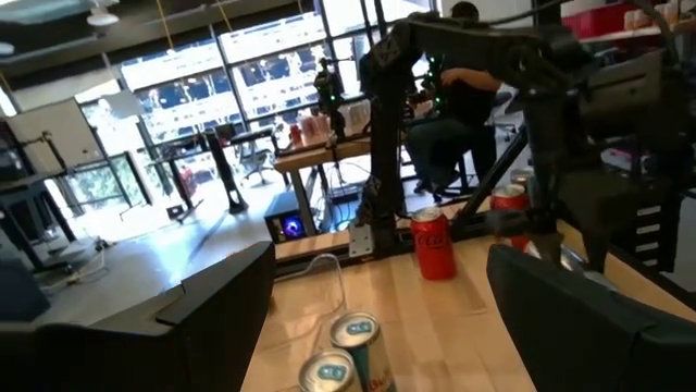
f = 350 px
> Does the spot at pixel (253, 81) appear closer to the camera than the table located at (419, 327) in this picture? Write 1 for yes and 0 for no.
0
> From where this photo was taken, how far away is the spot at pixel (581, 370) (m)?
~0.070 metres
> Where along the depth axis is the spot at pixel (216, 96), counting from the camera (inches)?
~168.0 inches
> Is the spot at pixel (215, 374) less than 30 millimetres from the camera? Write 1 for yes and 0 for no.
0
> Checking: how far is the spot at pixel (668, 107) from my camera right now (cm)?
~28.6 centimetres
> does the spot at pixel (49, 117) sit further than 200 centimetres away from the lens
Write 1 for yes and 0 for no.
1
